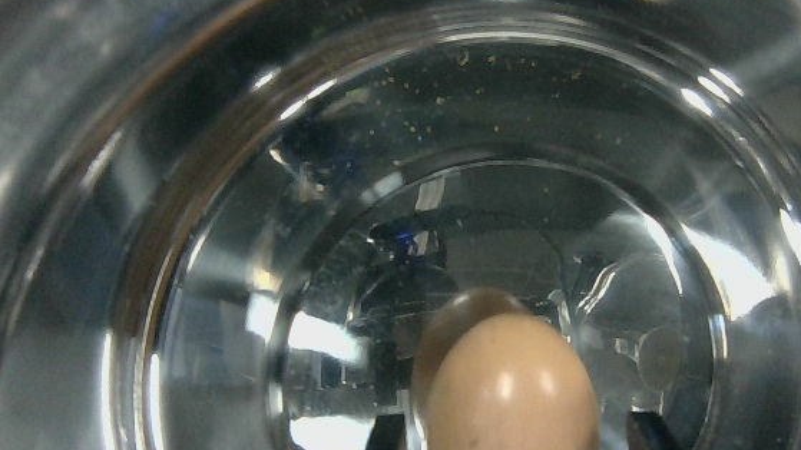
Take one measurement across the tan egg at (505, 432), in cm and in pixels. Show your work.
Physical span ≈ 4.4 cm
Edges: (426, 432), (598, 432)
Span in pixels = 598 - 426 = 172 px
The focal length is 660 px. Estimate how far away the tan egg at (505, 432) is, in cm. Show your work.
Depth = focal length × physical span / span in pixels = 660 × 4.4 / 172 = 16.9 cm
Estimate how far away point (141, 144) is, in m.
0.133
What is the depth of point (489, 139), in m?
0.189
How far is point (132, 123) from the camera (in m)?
0.126
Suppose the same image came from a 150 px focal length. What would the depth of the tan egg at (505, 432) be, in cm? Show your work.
Depth = focal length × physical span / span in pixels = 150 × 4.4 / 172 = 3.8 cm
